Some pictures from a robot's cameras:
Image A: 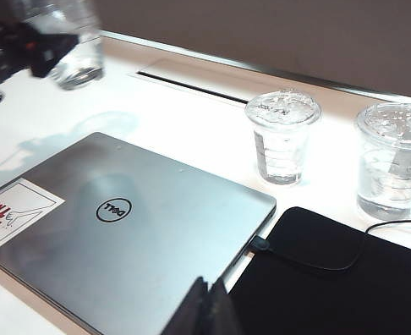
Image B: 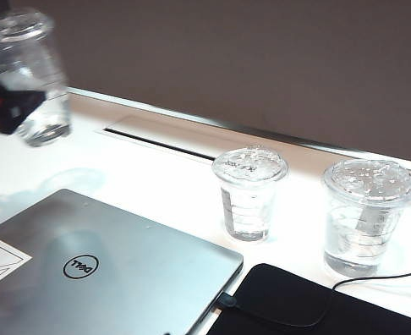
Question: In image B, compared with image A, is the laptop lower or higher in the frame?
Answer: lower

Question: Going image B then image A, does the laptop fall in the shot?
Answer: no

